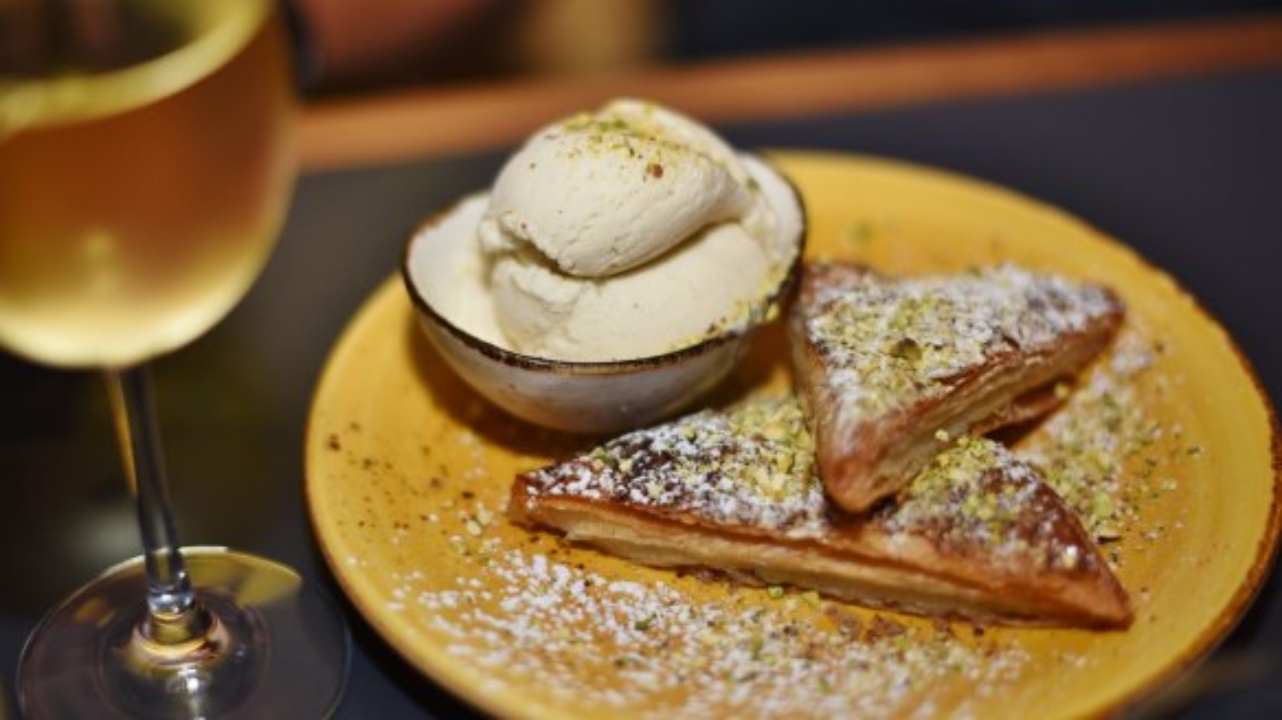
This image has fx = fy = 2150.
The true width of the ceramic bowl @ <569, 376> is 8.0 cm.
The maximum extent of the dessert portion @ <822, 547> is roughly 13.5 cm.
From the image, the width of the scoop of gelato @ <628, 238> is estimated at 6.1 cm.
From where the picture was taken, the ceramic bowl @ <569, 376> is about 50.8 cm away.
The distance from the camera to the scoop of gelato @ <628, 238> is 51.2 cm.
